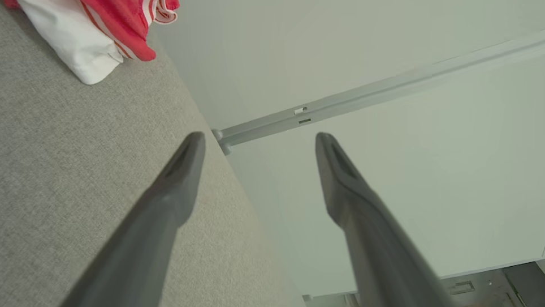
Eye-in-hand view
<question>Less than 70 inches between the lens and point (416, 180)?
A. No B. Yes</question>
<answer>B</answer>
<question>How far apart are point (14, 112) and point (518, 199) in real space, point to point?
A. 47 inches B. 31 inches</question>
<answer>A</answer>
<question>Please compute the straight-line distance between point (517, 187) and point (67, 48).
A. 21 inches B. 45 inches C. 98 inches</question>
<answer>B</answer>
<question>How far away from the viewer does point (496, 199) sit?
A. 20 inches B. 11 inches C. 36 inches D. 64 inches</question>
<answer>C</answer>
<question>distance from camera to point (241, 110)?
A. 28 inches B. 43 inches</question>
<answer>A</answer>
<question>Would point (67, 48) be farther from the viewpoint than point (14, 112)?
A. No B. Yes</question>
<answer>B</answer>
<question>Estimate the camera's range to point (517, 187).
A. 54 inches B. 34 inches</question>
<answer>B</answer>
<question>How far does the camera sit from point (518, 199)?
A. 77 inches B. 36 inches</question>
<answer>B</answer>
